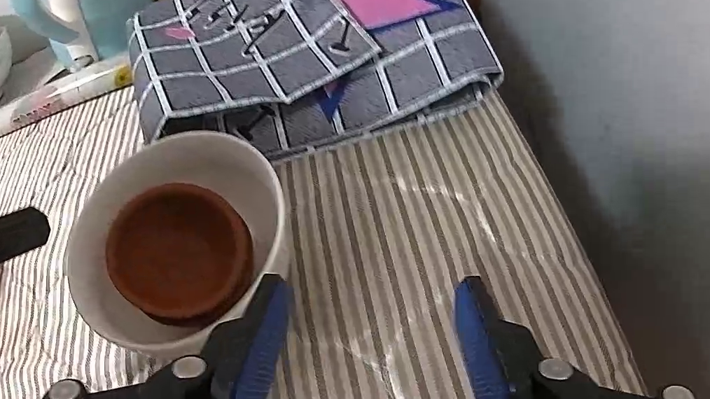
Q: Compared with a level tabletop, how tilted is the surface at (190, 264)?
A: Roughly 14 degrees
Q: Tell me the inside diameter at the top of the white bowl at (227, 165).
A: Roughly 11.1 centimetres
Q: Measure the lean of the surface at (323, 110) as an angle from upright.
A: Roughly 66 degrees
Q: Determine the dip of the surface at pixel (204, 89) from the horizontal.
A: Roughly 26 degrees
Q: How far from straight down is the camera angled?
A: Roughly 36 degrees
